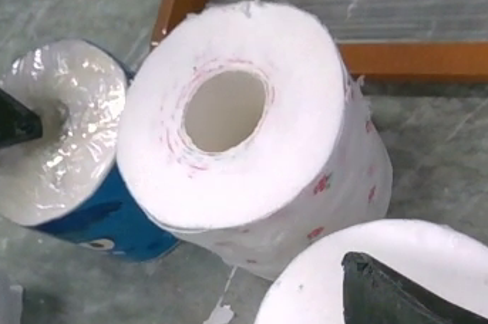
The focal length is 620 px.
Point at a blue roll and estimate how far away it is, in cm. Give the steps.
Location: (50, 182)
Opposite edges: (30, 53), (84, 246)
Size in the image = sqrt((84 - 30)^2 + (246 - 53)^2) = 200 px
True size ≈ 11.5 cm
Distance = focal length * true size / size in the image = 620 * 11.5 / 200 = 35.6 cm
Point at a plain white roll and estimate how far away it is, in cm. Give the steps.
Location: (255, 166)
Opposite edges: (136, 199), (350, 80)
Size in the image = sqrt((350 - 136)^2 + (199 - 80)^2) = 245 px
True size ≈ 10.5 cm
Distance = focal length * true size / size in the image = 620 * 10.5 / 245 = 26.6 cm
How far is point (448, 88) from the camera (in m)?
0.348
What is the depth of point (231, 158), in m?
0.264
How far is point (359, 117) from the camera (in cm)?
26.6
